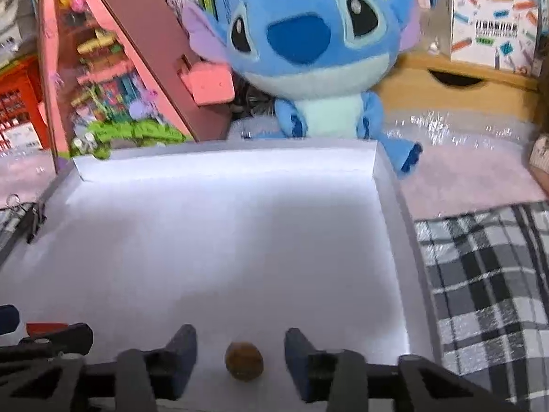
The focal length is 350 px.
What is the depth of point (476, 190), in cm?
25.9
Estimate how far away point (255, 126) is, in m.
0.35
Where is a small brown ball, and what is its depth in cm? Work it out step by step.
Pixel: (244, 360)
Edge pixels: (244, 341), (244, 382)
Apparent size = 382 - 341 = 41 px
Physical size ~ 2.2 cm
Distance = focal length * physical size / apparent size = 350 * 2.2 / 41 = 18.8 cm
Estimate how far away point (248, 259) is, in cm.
23.4
